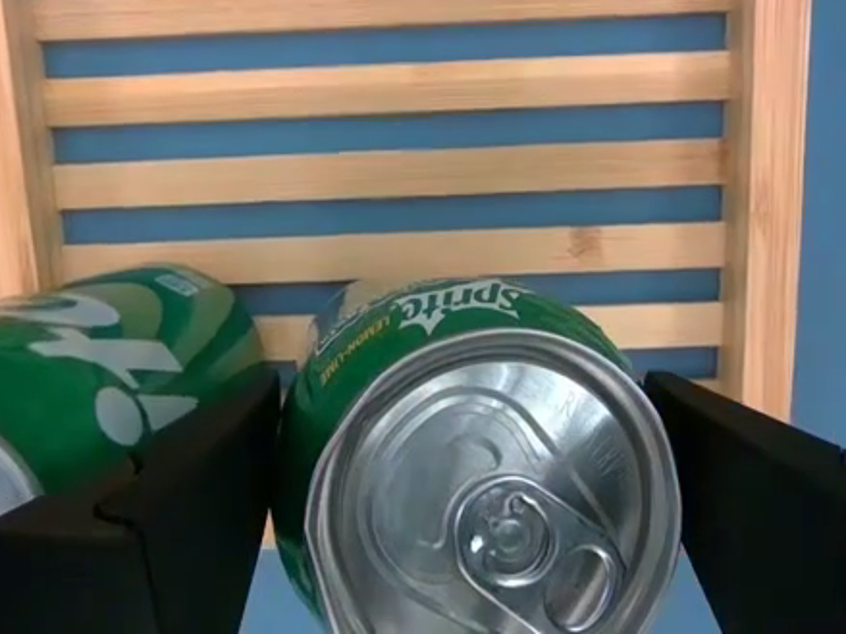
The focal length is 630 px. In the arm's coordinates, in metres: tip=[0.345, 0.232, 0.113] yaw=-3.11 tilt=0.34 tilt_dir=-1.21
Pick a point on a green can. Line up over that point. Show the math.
Green can: at (471, 461)
Going straight down, the gripper lands at: (464, 401)
Gap right in the image ≈ 0.002 m
Gap up in the image ≈ -0.002 m
Image right, in the arm's axes = (cos(yaw), sin(yaw)) = (cos(-3.11), sin(-3.11)) = (-1.000, -0.032)
Image up, in the arm's axes = (-sin(yaw), cos(yaw)) = (0.032, -1.000)
Move = gap right · image right + gap up · image up = 0.002 · (-1.000, -0.032) + (-0.002) · (0.032, -1.000) = (-0.002, 0.002) m
Goal = tip + move = (0.345, 0.232) + (-0.002, 0.002) = (0.343, 0.234) m
Distance to move = √((-0.002)² + 0.002²) = 0.003 m
Lined up before the move (within 0.02 m)? 0.003 < 0.02, so yes
